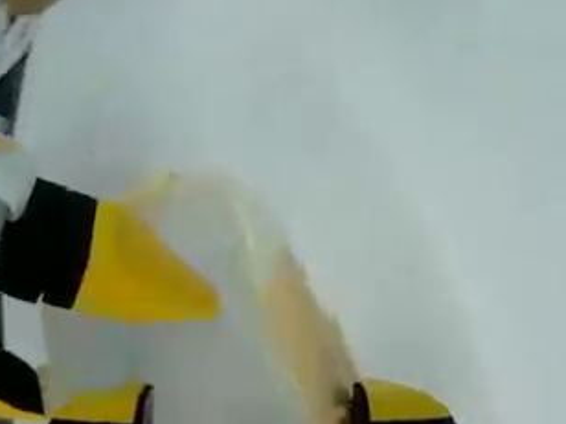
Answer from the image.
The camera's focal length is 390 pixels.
* **range to the spot at (10, 17):** 69.5 centimeters
* **the blurred container at (206, 377) distance to camera:** 19.7 centimeters
* **distance from the spot at (94, 76) to the blurred container at (206, 377):** 29.8 centimeters
* **3D distance between the spot at (405, 22) and the spot at (265, 61):** 10.9 centimeters
